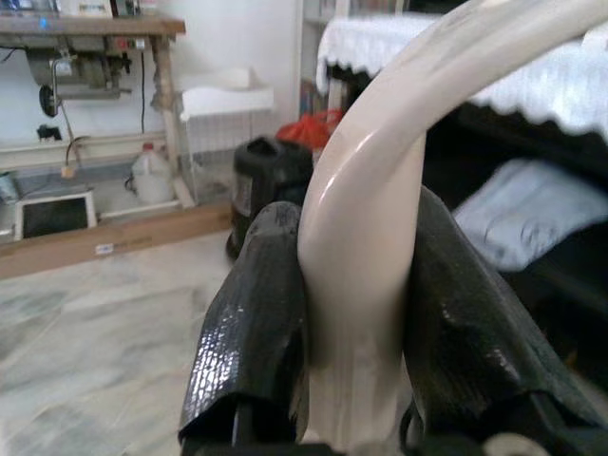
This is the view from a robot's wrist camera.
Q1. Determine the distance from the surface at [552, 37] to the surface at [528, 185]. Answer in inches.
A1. 25.5

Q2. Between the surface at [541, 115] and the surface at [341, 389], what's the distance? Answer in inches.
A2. 27.2

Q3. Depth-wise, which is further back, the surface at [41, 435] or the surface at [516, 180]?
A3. surface at [41, 435]

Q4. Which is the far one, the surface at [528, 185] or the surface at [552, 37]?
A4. surface at [528, 185]

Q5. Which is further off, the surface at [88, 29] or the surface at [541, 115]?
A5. surface at [88, 29]

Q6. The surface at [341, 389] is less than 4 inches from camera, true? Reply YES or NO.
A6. YES

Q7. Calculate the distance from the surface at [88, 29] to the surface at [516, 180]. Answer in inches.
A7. 45.4

